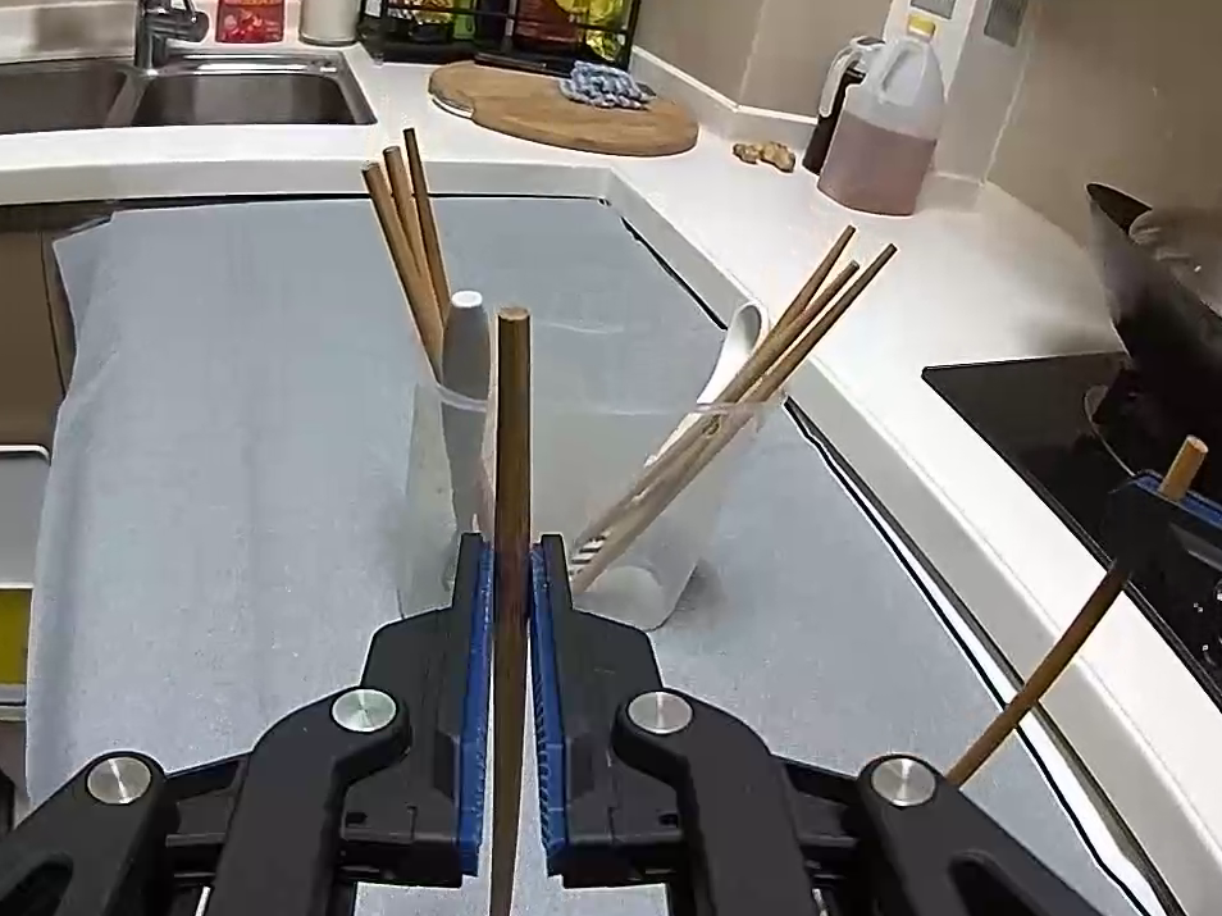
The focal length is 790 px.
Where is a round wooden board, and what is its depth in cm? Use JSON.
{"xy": [509, 101], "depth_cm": 92.2}
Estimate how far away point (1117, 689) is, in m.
0.309
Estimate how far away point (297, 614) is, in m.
0.364
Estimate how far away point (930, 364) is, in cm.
57.8
